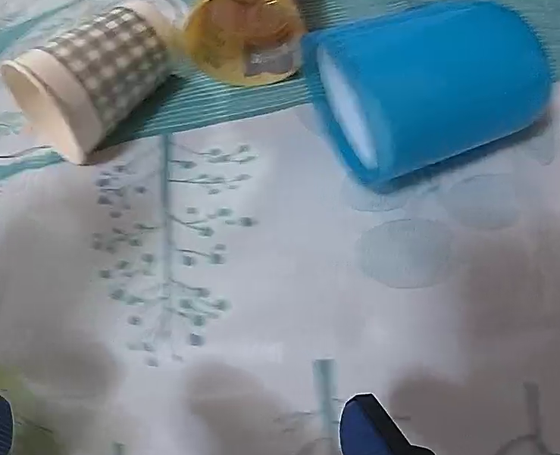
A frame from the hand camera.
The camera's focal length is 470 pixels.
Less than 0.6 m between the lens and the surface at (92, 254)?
yes
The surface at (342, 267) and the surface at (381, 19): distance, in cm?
Around 12.2 cm, point to point.
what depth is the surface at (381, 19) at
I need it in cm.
The camera is 20.8 cm from the surface at (381, 19).
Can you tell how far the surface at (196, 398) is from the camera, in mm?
Roughly 195 mm from the viewpoint.
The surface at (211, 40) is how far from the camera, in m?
0.277 m from the camera.
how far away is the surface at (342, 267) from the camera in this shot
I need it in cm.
The camera is 21.9 cm from the surface at (342, 267).
